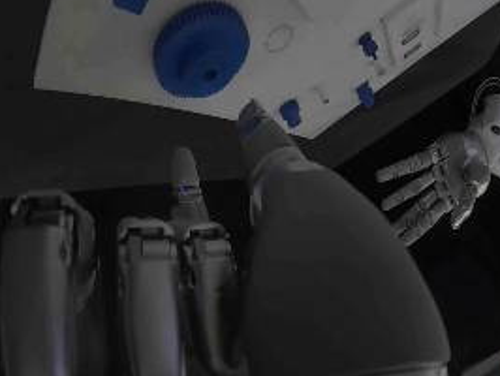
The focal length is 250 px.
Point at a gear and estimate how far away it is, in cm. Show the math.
Pixel: (200, 44)
Edge pixels: (163, 87), (237, 13)
Size in the image = sqrt((237 - 163)**2 + (87 - 13)**2) = 105 px
Actual size ~ 5.7 cm
Depth = focal length * actual size / size in the image = 250 * 5.7 / 105 = 13.6 cm
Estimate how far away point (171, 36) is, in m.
0.12
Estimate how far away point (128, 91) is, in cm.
15.6
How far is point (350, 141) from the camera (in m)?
0.55
